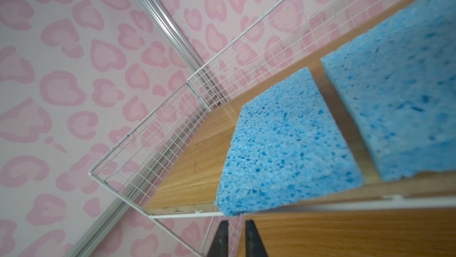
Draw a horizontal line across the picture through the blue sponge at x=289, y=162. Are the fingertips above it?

No.

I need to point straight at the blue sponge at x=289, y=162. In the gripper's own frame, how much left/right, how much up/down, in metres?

You'd move 0.029 metres right and 0.035 metres up.

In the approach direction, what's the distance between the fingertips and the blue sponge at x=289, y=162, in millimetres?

Estimated 10 millimetres.

